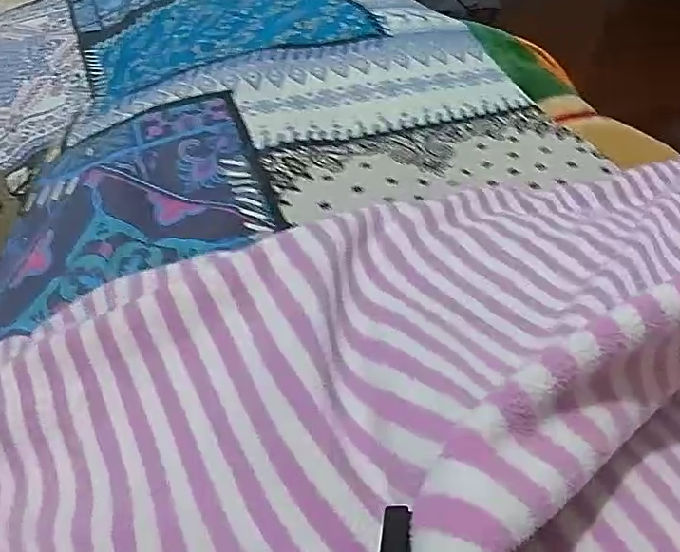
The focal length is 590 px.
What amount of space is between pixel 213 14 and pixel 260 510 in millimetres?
515

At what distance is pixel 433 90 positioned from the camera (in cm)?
43.4

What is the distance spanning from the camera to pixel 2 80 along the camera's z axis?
21.96 inches

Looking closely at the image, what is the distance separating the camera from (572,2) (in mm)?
1776

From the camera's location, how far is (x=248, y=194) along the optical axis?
34.7 cm

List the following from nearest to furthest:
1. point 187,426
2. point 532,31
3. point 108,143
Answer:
point 187,426 < point 108,143 < point 532,31

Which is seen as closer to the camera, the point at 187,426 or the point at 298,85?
the point at 187,426

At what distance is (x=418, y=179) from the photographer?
365mm

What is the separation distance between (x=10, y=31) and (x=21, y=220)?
1.471 ft

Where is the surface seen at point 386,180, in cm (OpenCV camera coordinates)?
(2.8, -6.0, 36.3)

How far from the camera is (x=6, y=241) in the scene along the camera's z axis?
32.7 centimetres

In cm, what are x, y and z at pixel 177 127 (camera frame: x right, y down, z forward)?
(-11.2, -10.3, 38.0)

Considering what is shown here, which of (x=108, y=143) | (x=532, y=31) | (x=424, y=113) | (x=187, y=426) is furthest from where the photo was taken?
(x=532, y=31)

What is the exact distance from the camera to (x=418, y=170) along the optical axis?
0.372 meters

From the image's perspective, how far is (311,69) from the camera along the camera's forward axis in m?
0.434

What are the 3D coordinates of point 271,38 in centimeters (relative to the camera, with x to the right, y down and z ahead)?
(-6.2, -19.8, 45.5)

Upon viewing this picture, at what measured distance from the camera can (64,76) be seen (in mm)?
558

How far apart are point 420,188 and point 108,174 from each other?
199 millimetres

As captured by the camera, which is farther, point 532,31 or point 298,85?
point 532,31

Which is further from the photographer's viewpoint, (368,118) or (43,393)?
(368,118)

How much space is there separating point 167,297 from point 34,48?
560 millimetres

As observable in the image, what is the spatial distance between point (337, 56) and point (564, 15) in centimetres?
159.1

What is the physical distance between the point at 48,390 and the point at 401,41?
394mm
